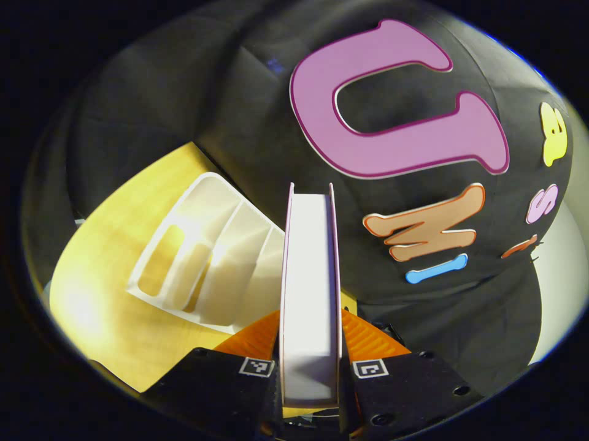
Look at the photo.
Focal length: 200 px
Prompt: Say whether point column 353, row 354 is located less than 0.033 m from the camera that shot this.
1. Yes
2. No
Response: 2. No

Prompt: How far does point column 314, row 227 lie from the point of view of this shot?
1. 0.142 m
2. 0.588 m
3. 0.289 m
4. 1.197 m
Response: 1. 0.142 m

